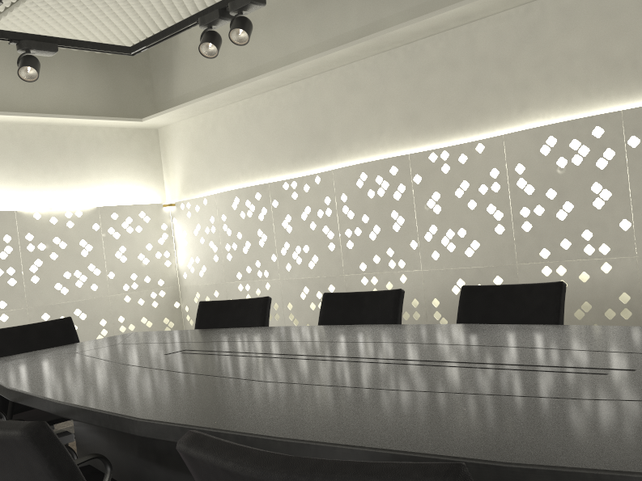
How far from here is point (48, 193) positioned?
514 centimetres

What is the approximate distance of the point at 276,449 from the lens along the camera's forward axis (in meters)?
1.23

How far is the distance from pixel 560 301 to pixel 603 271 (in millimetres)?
1011

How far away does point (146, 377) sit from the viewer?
2.02 metres

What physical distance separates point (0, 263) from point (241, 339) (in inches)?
109

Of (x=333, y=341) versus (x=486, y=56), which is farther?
(x=486, y=56)

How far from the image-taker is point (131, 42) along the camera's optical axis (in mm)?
5056

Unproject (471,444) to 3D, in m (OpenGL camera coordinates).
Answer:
(0.23, -0.31, -1.06)

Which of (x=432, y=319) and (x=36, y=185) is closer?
(x=432, y=319)

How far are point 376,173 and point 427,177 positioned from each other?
0.34m

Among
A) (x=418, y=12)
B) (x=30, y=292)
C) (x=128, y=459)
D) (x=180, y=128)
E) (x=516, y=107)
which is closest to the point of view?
(x=128, y=459)

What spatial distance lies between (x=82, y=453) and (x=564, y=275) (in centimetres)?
227

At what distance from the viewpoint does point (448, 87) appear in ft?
12.6

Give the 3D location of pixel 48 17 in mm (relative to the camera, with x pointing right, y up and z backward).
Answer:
(-1624, 1334, -4373)

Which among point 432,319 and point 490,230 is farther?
point 432,319

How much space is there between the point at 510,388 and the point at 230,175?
404cm

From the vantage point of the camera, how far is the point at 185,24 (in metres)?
3.44

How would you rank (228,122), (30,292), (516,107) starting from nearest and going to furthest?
(516,107) → (30,292) → (228,122)

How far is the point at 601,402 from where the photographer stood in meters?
1.21

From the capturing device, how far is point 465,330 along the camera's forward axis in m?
2.22

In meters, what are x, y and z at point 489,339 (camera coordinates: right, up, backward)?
(0.47, -0.28, -1.99)

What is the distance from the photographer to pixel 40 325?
11.1ft

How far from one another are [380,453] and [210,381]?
33.0 inches
